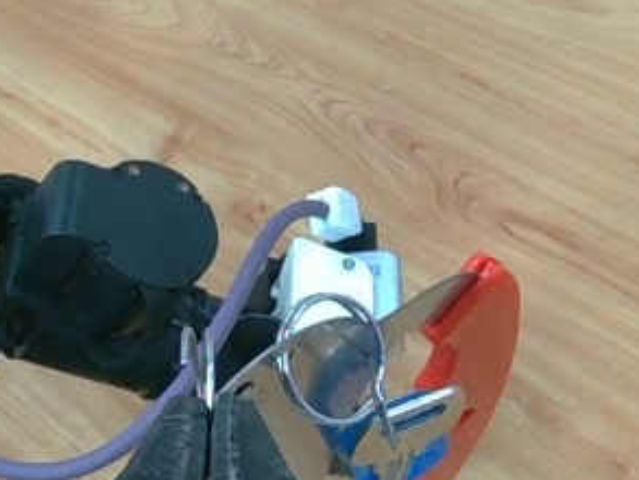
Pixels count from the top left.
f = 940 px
Question: Estimate, in the real 3D scene, the distance from pixel (11,278) to pixel (321,156). Report lengths in mm. Tell me briefly.
Answer: Somewhere around 327 millimetres.

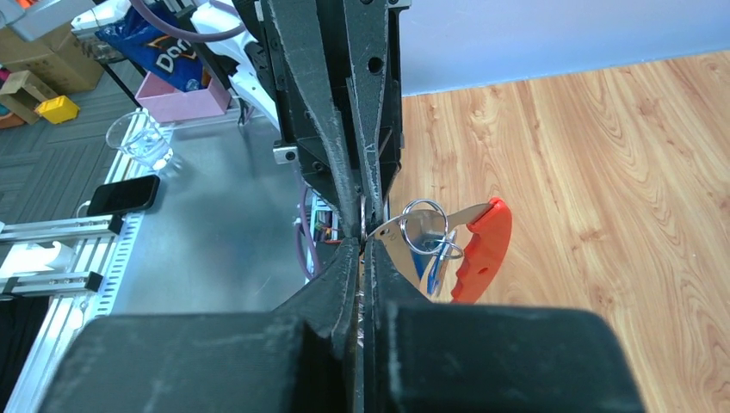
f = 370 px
Question: Estimate, in the real 3D scene, the distance from pixel (75,185) to pixel (83,73). Report lengths in mm. Tell me briefly.
Answer: Somewhere around 947 millimetres.

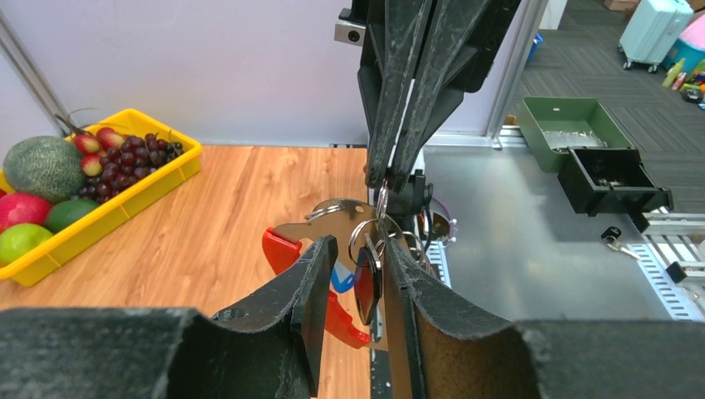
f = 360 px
Question: Estimate, in the real 3D scene, the distance from pixel (305,61) to the green box at pixel (566,125). Report lengths in mm. Tell me briefly.
Answer: Somewhere around 654 millimetres.

